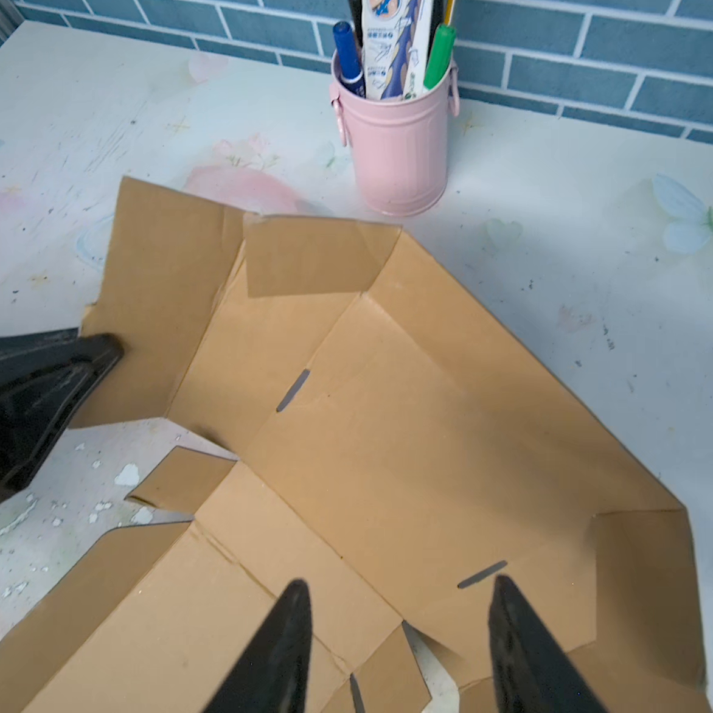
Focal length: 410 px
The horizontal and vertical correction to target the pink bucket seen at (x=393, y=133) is 0.4 cm to the right and 9.4 cm up.
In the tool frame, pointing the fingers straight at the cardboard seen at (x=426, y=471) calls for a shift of 2.0 cm to the right and 5.9 cm down.
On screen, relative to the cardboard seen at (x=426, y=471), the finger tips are lower.
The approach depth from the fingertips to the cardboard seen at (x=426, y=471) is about 11.2 cm.
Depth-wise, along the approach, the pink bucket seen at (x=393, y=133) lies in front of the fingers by 30.9 cm.
